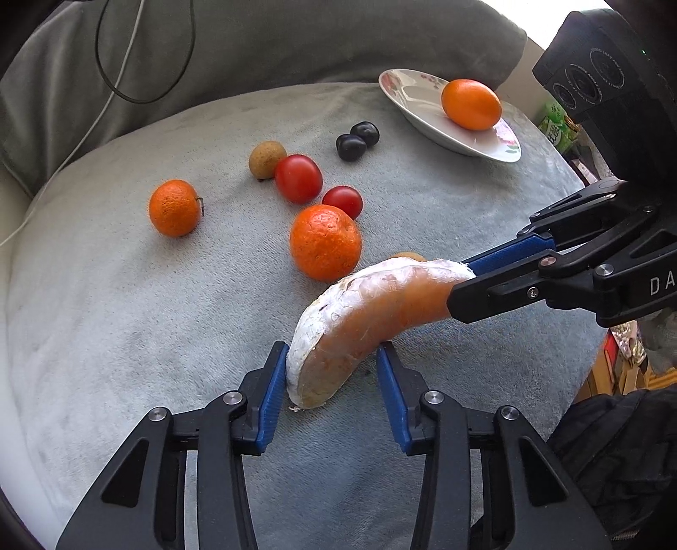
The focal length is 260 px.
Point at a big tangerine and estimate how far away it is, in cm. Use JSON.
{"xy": [325, 242], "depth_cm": 12.3}
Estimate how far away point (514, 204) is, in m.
0.209
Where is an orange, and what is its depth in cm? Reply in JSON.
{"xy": [471, 105], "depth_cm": 20.4}
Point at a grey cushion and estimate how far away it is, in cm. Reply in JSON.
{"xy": [127, 339], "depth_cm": 11.6}
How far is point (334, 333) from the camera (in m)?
0.102
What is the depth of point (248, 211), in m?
0.163
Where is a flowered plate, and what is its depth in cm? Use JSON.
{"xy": [406, 91], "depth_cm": 24.1}
